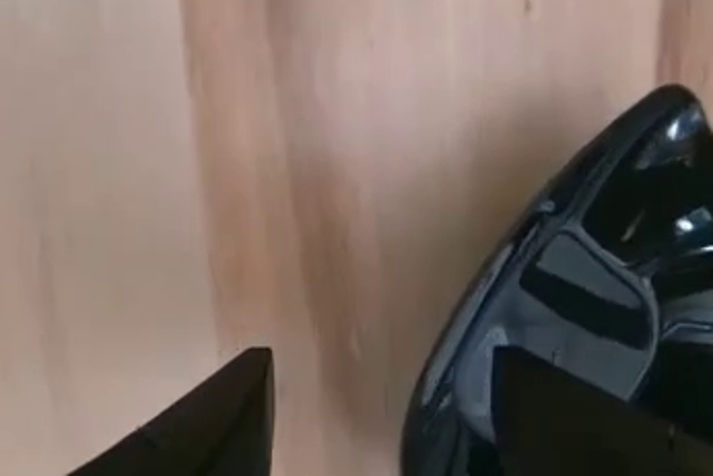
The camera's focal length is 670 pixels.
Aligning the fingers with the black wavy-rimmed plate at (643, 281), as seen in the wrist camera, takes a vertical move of 1.2 cm up.
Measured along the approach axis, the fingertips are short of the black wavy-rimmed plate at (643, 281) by 1.4 cm.
